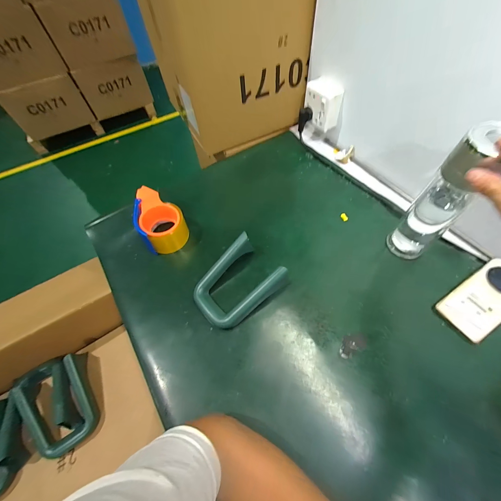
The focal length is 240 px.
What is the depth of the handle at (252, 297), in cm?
44.5
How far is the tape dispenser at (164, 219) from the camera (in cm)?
52.8
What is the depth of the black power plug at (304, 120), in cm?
63.7
